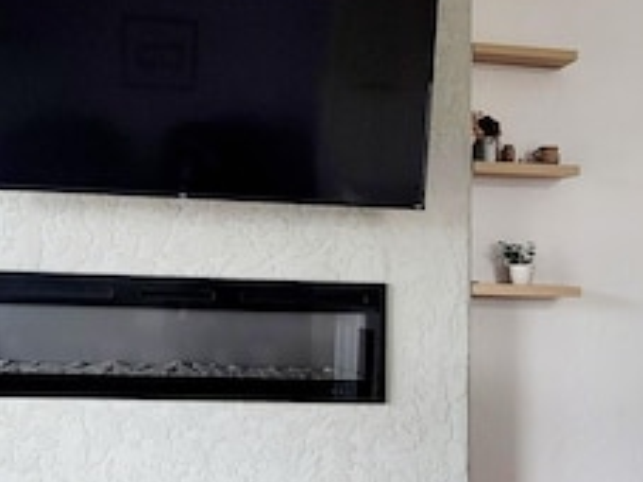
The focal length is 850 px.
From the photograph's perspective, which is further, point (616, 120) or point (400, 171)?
point (616, 120)

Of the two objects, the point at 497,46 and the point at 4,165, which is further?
the point at 497,46

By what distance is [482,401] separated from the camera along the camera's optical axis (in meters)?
3.10

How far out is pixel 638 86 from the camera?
327 cm

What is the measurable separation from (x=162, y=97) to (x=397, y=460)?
1393mm

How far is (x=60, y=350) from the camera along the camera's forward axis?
108 inches

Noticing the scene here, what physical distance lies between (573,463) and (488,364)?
0.47 meters

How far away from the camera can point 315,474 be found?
2.78 m

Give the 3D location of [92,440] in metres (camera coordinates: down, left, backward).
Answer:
(0.62, 0.72, -2.66)

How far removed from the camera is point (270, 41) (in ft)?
8.56

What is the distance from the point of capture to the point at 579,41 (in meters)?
3.24

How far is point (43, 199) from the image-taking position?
2685 millimetres

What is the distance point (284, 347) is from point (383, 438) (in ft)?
1.43

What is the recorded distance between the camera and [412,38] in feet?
8.82

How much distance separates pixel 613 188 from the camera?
3.24 metres

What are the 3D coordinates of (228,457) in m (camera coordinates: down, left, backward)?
(0.69, 0.30, -2.73)

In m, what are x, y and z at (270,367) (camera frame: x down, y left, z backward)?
(0.42, 0.18, -2.86)

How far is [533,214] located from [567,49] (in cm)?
62

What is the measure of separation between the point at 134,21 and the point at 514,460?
1995mm

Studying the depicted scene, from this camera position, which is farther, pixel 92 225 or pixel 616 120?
pixel 616 120

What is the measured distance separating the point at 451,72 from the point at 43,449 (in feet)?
6.02
